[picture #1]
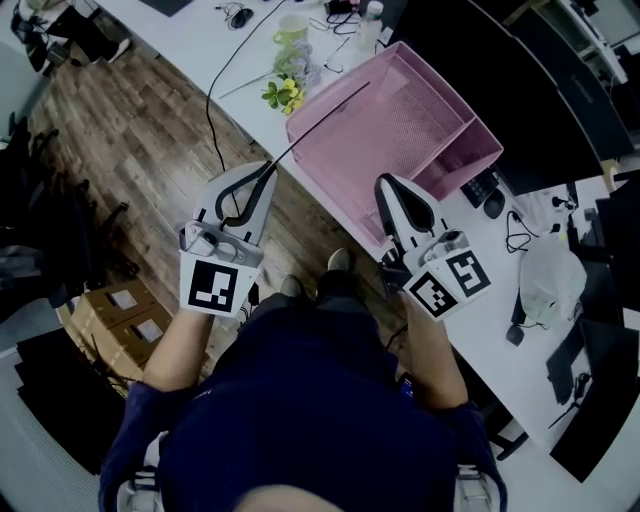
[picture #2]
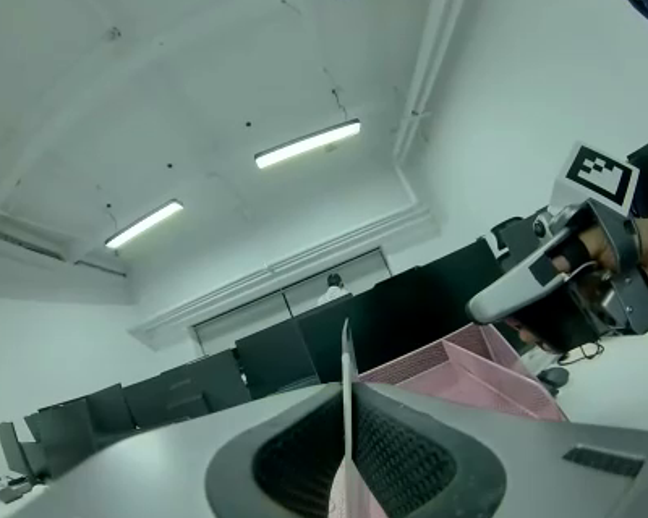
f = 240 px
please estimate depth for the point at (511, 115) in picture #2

1.61 meters

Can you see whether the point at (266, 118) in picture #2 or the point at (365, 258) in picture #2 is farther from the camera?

the point at (365, 258) in picture #2

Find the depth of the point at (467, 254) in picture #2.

0.54 meters

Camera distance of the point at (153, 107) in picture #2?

1.77 meters

